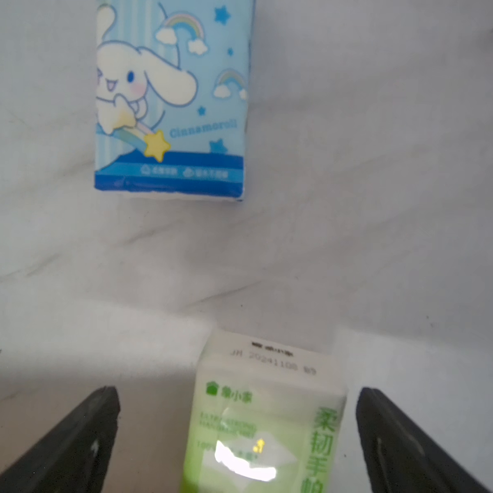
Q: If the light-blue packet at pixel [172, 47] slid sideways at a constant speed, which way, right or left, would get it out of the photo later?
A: right
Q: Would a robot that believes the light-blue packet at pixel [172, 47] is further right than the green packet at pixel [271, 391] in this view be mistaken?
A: yes
